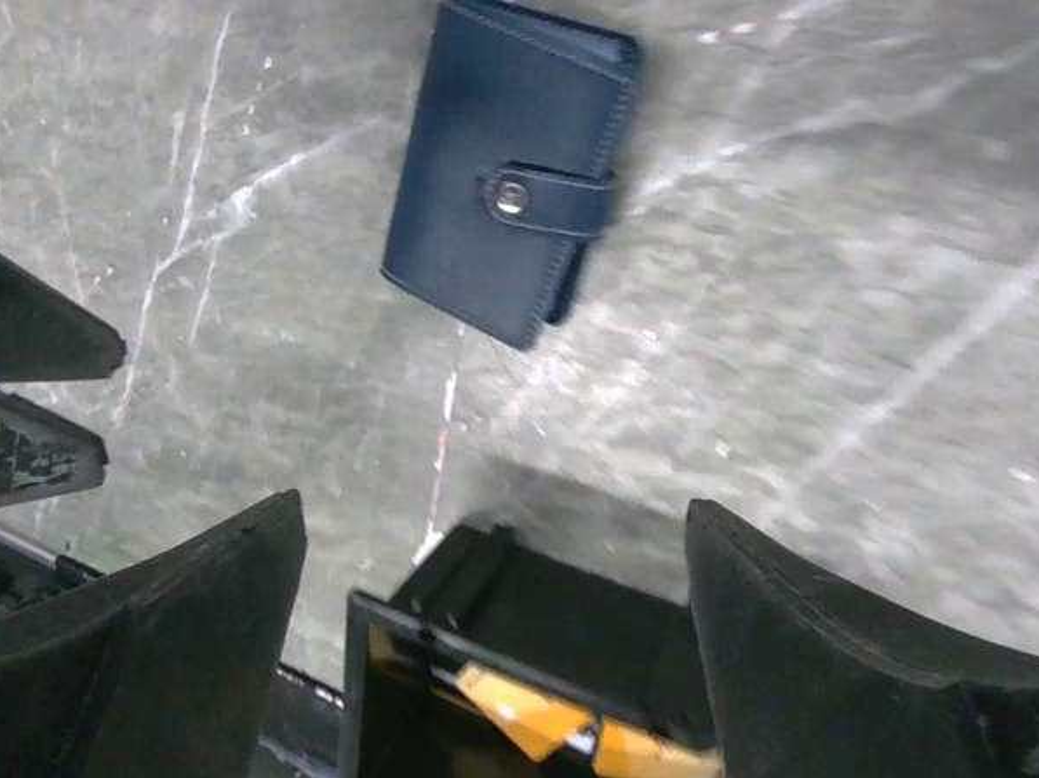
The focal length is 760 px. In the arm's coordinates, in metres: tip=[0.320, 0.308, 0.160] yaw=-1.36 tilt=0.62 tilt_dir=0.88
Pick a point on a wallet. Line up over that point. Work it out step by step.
Wallet: at (503, 201)
Where the gripper would land: (674, 316)
Gap right in the image ≈ -0.057 m
Gap up in the image ≈ 0.041 m
Image right, in the arm's axes = (cos(yaw), sin(yaw)) = (cos(-1.36), sin(-1.36)) = (0.209, -0.978)
Image up, in the arm's axes = (-sin(yaw), cos(yaw)) = (0.978, 0.209)
Move = gap right * image right + gap up * image up = -0.057 * (0.209, -0.978) + 0.041 * (0.978, 0.209) = (0.028, 0.064) m
Target = tip + move = (0.320, 0.308) + (0.028, 0.064) = (0.348, 0.372) m
Distance to move = sqrt(0.028^2 + 0.064^2) = 0.070 m
Already lined up (within 0.02 m)? 0.070 >= 0.02, so no
